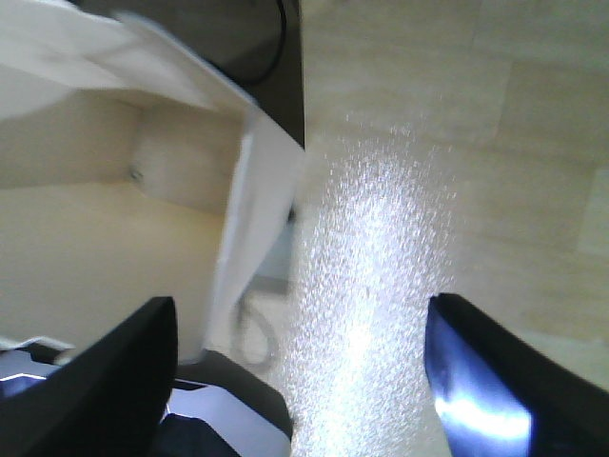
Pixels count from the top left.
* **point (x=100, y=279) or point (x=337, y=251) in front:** Point (x=100, y=279)
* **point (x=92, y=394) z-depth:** 7.6 cm
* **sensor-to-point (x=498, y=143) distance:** 79.2 cm
